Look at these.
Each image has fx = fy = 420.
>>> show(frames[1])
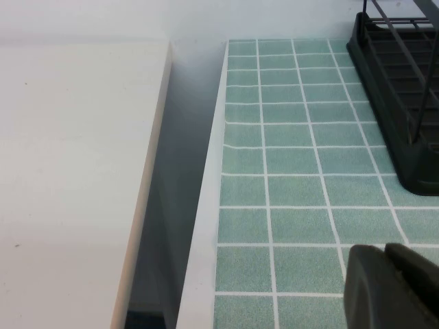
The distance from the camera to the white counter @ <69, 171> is 16 in.
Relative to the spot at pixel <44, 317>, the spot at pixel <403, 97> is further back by 5 in.
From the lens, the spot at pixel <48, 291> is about 12 in away.
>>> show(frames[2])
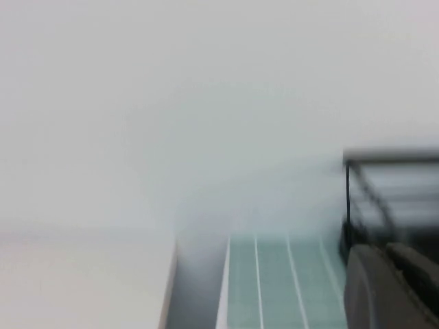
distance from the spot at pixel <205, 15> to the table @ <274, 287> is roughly 14 in
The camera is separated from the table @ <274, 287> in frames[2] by 21 in.
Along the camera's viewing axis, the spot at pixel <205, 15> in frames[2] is 22 in out.
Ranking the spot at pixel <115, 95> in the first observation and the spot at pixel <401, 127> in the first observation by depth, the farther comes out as the spot at pixel <115, 95> in the first observation.
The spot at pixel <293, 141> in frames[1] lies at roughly 17 in from the camera.
